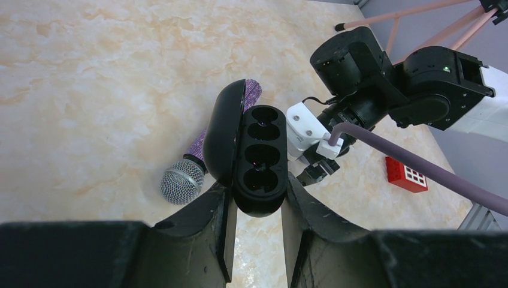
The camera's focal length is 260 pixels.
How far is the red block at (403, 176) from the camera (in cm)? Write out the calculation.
True span ~ 10.5 cm
Endpoints: (387, 168), (427, 189)
Span in pixels = sqrt((427 - 387)**2 + (189 - 168)**2) = 45 px
Depth = focal length * true span / span in pixels = 260 * 10.5 / 45 = 60.7 cm
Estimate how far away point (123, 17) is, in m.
0.40
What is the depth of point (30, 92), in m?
0.30
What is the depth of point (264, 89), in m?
0.49
